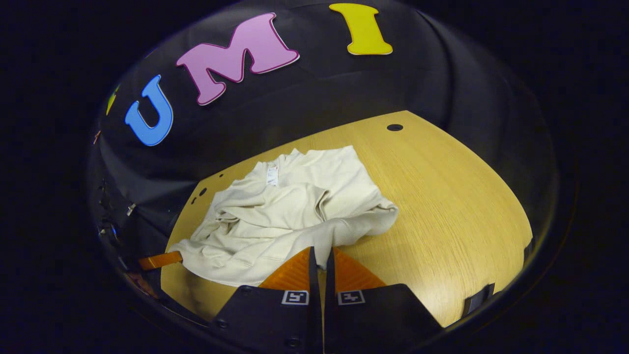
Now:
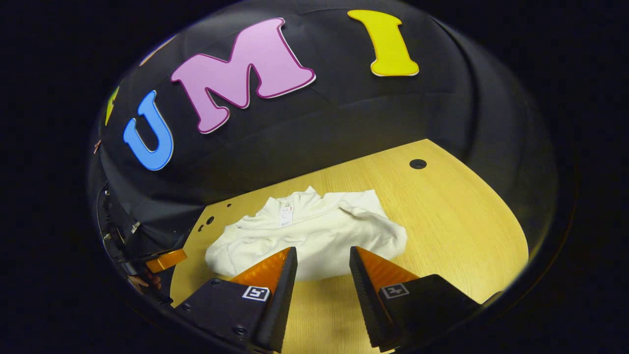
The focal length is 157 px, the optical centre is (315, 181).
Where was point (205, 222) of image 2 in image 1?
[198, 194]
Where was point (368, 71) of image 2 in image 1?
[345, 51]
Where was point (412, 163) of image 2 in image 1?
[389, 127]
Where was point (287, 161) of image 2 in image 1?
[275, 128]
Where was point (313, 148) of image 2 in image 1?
[298, 115]
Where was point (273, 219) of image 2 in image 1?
[261, 179]
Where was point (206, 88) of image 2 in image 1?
[207, 68]
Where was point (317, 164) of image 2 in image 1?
[302, 131]
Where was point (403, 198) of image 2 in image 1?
[379, 152]
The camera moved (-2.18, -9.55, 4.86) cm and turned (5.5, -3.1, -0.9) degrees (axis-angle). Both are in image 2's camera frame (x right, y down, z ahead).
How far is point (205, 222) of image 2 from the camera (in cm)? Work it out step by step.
Same point in image 1: (198, 194)
Lens distortion: too large to triangulate
Depth by eye ≈ 58.0 cm
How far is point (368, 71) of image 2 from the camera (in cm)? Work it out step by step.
Same point in image 1: (345, 51)
Lens distortion: too large to triangulate
Depth by eye ≈ 30.2 cm
